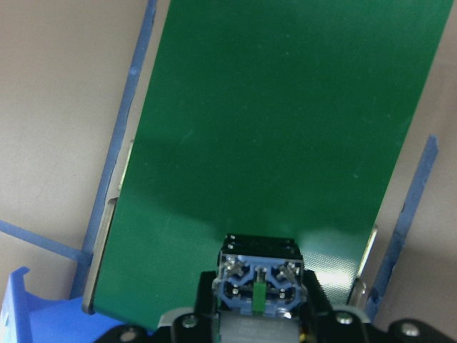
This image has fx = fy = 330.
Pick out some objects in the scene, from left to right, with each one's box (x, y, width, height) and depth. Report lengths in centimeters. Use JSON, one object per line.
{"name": "blue tape strip", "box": [0, 221, 92, 46], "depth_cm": 28.9}
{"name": "blue plastic bin", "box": [0, 267, 122, 76], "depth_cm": 21.0}
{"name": "blue tape strip", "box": [71, 0, 85, 298], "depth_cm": 26.9}
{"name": "green board", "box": [94, 0, 358, 329], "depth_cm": 18.8}
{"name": "blue tape strip", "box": [365, 135, 73, 186], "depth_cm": 24.8}

